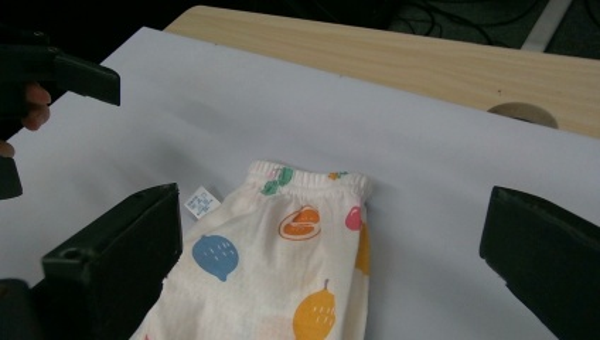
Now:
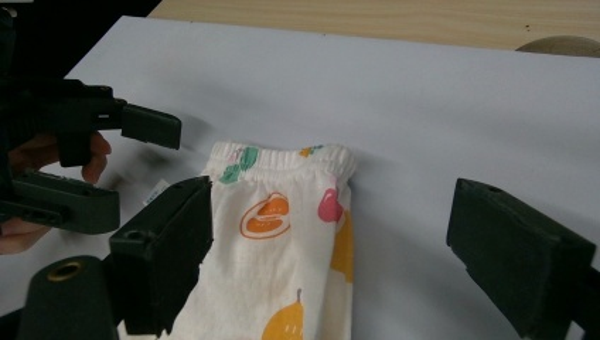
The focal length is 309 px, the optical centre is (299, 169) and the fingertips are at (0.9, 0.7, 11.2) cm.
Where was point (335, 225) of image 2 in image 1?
[359, 233]
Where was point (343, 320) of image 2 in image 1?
[361, 303]
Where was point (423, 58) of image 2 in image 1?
[422, 109]
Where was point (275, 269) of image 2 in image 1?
[307, 264]
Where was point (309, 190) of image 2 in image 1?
[338, 206]
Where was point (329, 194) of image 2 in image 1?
[354, 210]
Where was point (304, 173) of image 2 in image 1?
[334, 192]
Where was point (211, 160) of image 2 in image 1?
[252, 175]
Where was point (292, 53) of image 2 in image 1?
[313, 88]
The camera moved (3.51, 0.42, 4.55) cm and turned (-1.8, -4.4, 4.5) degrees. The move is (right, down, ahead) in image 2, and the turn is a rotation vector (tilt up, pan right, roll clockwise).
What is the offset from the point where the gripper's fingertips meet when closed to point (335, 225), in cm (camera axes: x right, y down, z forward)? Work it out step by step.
Same point in image 1: (359, 233)
Lens distortion: small
Without the rotation = (359, 233) rotated by (1.8, 4.4, -4.5) degrees = (388, 218)
Parallax in x = 388 - 335 = 53 px
Pixels from centre = 388 - 299 = 89 px
Depth = (focal length × move right - pixels from centre × move ahead) / parallax = (309 × 3.51 - 89 × 4.55) / 53 = (1084.59 - 404.95) / 53 = 679.64 / 53 = 12.8 cm
Right of the camera = (x - centre x) × depth / focal length = (335 - 299) × 12.8 / 309 = 1.5 cm
Down from the camera = (y - centre y) × depth / focal length = (225 - 169) × 12.8 / 309 = 2.3 cm
Offset = (right, down, depth) - fingertips = (1.5, 2.3, 12.8) - (0.9, 0.7, 11.2) = (0.6, 1.6, 1.6) cm
Is that point where the fingertips would close? no
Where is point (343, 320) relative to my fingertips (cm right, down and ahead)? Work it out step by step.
Same point in image 1: (361, 303)
Lens distortion: small
Without the rotation = (361, 303) rotated by (1.8, 4.4, -4.5) degrees = (395, 288)
Parallax in x = 395 - 343 = 52 px
Pixels from centre = 395 - 299 = 96 px
Depth = (focal length × move right - pixels from centre × move ahead) / parallax = (309 × 3.51 - 96 × 4.55) / 52 = (1084.59 - 436.8) / 52 = 647.79 / 52 = 12.5 cm
Right of the camera = (x - centre x) × depth / focal length = (343 - 299) × 12.5 / 309 = 1.8 cm
Down from the camera = (y - centre y) × depth / focal length = (320 - 169) × 12.5 / 309 = 6.1 cm
Offset = (right, down, depth) - fingertips = (1.8, 6.1, 12.5) - (0.9, 0.7, 11.2) = (0.9, 5.4, 1.3) cm
Is that point where the fingertips would close? no
